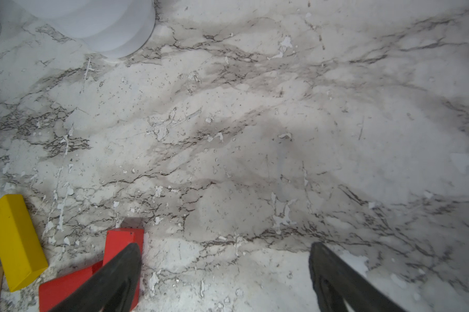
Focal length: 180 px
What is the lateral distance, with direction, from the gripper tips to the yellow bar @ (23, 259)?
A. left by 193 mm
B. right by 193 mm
A
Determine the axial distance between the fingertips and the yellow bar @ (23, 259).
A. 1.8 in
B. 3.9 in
A
